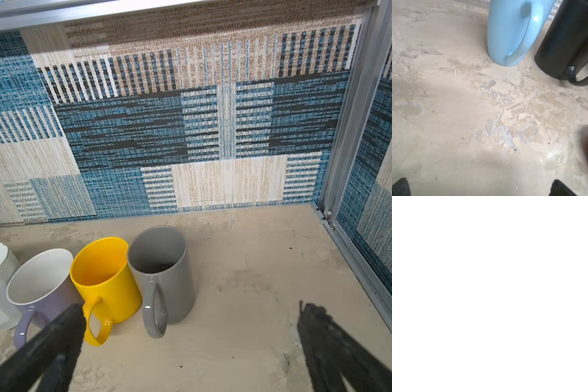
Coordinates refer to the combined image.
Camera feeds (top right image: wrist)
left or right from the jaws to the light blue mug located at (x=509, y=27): right
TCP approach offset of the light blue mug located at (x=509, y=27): 13.8 centimeters
